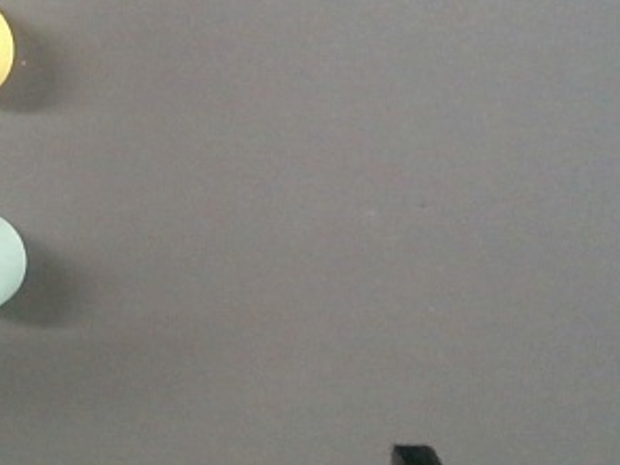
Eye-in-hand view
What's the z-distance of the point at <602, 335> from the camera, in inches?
Approximately 25.5 in.
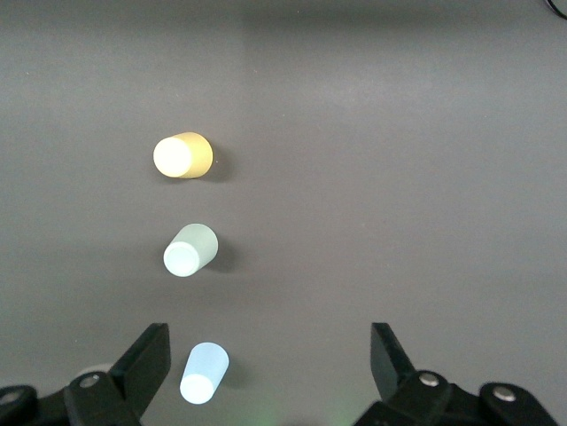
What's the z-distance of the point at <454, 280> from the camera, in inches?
Approximately 23.8 in.
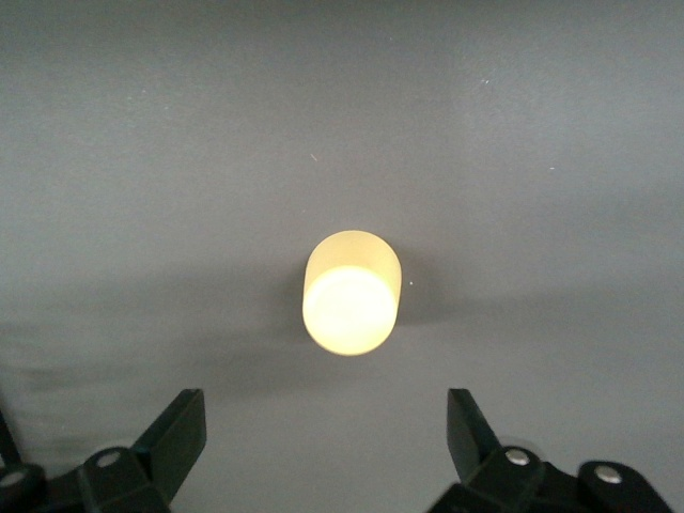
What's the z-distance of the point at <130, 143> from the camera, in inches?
Approximately 12.2 in.
